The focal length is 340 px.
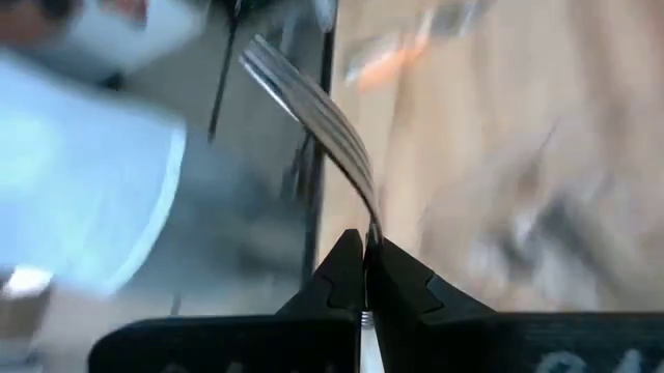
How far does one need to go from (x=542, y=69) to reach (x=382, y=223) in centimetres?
24.4

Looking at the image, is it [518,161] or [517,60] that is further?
[517,60]

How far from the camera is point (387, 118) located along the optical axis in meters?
0.450

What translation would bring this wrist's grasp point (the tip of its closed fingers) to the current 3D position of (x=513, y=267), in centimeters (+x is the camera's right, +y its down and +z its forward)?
(15.4, 5.9, 20.5)

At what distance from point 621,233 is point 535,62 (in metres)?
0.199

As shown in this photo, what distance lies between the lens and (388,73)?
0.477 meters

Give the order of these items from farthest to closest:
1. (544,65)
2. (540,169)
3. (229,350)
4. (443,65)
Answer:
(443,65), (544,65), (540,169), (229,350)

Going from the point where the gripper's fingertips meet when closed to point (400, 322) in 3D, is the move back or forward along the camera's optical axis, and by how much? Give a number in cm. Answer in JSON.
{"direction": "back", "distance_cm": 4.1}

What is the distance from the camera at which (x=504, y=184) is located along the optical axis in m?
0.343

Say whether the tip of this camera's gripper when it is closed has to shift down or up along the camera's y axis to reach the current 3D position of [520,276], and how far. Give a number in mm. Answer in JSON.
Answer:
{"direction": "down", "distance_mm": 65}

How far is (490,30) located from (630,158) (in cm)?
21.8

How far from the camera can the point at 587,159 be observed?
0.311 metres

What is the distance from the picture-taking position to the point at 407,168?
1.343 feet

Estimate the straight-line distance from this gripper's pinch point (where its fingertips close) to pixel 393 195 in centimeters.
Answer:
30.3

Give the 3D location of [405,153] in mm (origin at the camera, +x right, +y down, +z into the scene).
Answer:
(83, -40, 418)

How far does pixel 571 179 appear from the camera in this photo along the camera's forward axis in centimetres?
31.3

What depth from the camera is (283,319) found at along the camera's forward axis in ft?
0.118

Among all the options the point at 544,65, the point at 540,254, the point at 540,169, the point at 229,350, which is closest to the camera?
the point at 229,350

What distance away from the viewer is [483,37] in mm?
414

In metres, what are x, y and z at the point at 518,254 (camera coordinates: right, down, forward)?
(0.170, 0.065, 0.315)

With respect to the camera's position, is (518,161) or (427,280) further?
(518,161)

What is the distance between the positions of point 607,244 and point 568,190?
2.20 inches

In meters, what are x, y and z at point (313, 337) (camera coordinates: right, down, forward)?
(-0.003, 0.016, 0.035)

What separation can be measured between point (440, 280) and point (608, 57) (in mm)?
388

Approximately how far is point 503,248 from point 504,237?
0.034ft

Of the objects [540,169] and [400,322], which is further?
[540,169]

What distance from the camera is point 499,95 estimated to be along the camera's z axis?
1.241 feet
